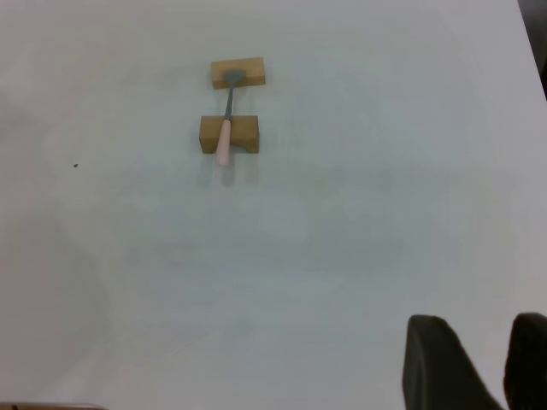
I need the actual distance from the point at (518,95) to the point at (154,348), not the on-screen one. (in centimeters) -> 48.6
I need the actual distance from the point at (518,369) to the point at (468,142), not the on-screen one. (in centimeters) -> 49.0
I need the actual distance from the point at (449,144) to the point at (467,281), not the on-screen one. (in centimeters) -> 15.9
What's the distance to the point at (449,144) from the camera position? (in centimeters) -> 57.1
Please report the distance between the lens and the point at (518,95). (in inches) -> 23.8
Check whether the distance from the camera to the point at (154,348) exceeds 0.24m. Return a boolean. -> True
